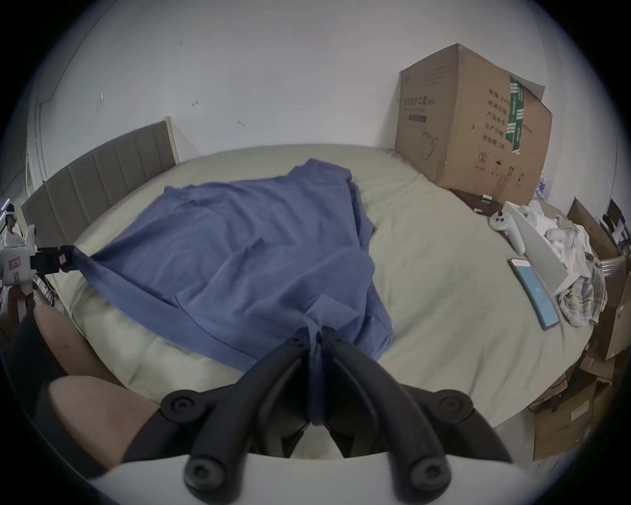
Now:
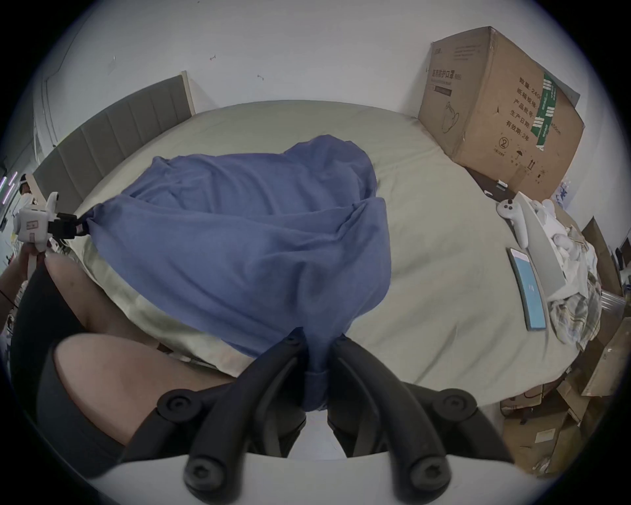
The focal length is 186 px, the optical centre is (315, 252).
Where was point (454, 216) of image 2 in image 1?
[455, 242]
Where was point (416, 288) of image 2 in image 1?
[440, 324]
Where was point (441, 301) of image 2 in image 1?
[465, 330]
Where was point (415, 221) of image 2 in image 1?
[422, 255]
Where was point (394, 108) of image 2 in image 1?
[371, 143]
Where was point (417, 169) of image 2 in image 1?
[409, 201]
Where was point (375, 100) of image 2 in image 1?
[352, 138]
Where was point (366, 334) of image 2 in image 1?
[403, 383]
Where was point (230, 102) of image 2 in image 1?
[213, 150]
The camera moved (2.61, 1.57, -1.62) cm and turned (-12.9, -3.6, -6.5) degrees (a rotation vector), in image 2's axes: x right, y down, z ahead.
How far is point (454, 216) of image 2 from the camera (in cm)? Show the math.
In image 1: (455, 242)
Lens distortion: too large to triangulate
Depth by eye ≈ 26.6 cm
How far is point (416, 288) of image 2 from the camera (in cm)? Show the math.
In image 1: (440, 324)
Lens distortion: too large to triangulate
Depth by eye ≈ 18.7 cm
